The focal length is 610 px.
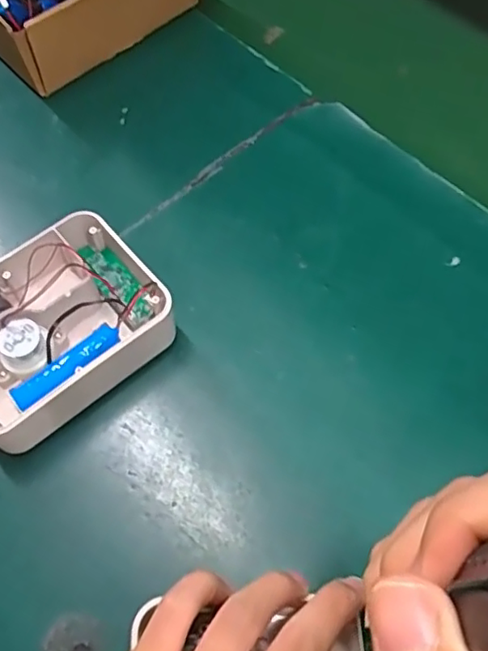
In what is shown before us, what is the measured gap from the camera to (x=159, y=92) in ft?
1.586

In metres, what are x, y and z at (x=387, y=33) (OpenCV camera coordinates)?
(0.123, -0.251, 0.517)

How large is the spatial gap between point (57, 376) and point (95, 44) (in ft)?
0.957

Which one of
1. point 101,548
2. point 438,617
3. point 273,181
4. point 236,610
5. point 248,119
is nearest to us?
point 438,617

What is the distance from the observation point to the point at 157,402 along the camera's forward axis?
36.8cm

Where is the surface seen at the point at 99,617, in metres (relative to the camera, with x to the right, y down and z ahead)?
(-0.075, 0.150, 0.319)

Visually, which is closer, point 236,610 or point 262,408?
point 236,610

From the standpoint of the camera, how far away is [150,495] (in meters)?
0.343

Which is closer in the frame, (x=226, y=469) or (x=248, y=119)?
(x=226, y=469)

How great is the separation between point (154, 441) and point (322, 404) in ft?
0.337

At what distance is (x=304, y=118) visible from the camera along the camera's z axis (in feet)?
1.509

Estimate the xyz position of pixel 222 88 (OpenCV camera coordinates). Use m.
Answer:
(-0.017, -0.195, 0.488)

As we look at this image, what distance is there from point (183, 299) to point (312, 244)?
98mm

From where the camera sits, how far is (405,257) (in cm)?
41.4

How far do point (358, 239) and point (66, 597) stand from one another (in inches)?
11.08

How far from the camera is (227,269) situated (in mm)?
406

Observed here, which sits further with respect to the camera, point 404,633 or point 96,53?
point 96,53

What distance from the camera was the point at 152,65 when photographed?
0.494m

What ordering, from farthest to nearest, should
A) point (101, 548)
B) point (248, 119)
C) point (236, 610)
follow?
point (248, 119) → point (101, 548) → point (236, 610)

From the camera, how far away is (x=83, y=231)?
38.5 centimetres

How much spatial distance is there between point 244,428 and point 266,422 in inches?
0.53

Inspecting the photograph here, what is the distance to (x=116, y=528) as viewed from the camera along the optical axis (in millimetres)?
338

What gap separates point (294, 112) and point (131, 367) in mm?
244
